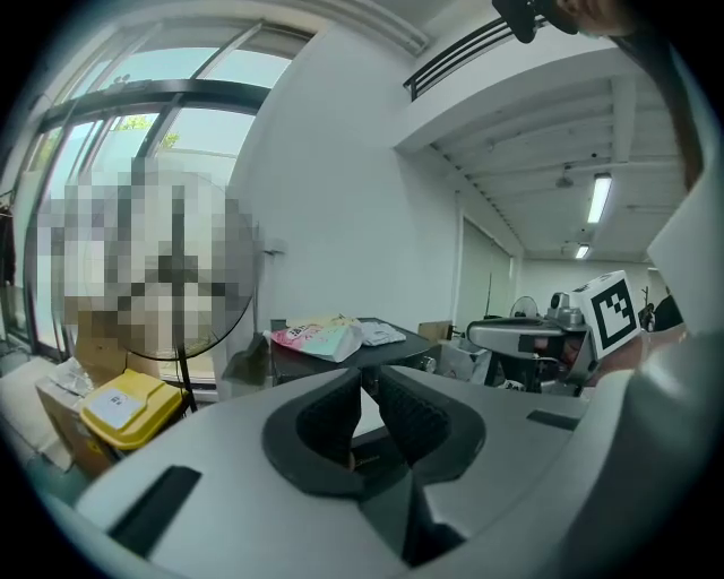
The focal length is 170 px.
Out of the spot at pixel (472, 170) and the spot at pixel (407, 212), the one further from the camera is the spot at pixel (472, 170).
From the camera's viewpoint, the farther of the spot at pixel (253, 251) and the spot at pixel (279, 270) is the spot at pixel (279, 270).
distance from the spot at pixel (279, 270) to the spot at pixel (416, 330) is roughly 1.35 metres
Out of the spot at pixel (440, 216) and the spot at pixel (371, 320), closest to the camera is the spot at pixel (371, 320).
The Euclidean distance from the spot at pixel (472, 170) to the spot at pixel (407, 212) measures 1.26 metres.
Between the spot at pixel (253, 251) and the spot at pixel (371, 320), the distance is 0.72 metres.
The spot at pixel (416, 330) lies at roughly 1.64 metres from the camera.
